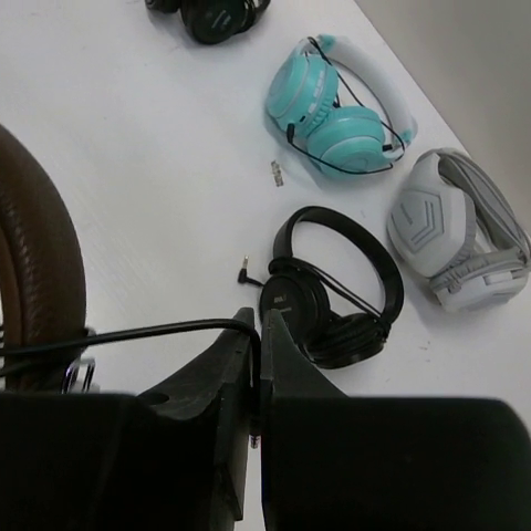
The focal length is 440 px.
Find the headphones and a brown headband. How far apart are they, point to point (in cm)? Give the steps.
Headphones: pixel (455, 229), depth ≈ 43.7 cm
Brown headband: pixel (14, 199), depth ≈ 11.4 cm
Difference across the image ≈ 25.0 cm
Depth difference = 43.7 - 11.4 = 32.3 cm
Total distance = sqrt(difference across the image^2 + depth difference^2) = sqrt(25.0^2 + 32.3^2) = 40.8 cm
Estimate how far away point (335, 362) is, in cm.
38.2
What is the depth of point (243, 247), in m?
0.43
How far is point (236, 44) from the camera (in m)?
0.51
